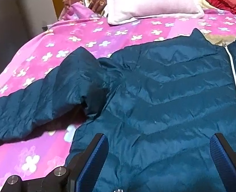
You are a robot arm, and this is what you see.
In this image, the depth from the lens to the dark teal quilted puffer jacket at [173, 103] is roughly 28.2 centimetres.
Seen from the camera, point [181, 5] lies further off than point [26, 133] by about 34.6 centimetres.
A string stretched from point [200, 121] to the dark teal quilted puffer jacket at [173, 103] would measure 5.6 centimetres.
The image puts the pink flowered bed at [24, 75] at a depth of 52.5 centimetres.
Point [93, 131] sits 26.6 centimetres from the camera.
